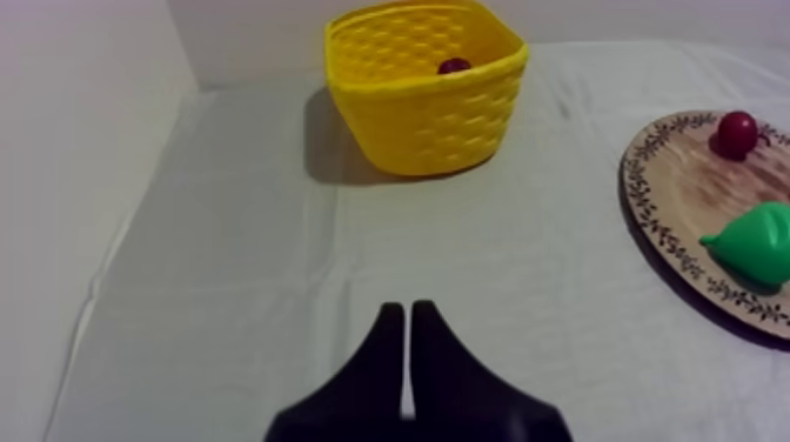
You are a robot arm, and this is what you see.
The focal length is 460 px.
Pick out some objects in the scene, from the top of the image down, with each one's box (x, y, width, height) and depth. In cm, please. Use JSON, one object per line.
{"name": "yellow basket", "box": [324, 0, 205, 175], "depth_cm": 35.9}
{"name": "red toy cherry", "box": [437, 58, 34, 16], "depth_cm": 47.9}
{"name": "red toy cherry", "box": [717, 110, 42, 49], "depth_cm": 38.0}
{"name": "round wooden plate", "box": [621, 112, 169, 228], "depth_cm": 37.9}
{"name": "green toy pear", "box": [701, 202, 89, 84], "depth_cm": 27.0}

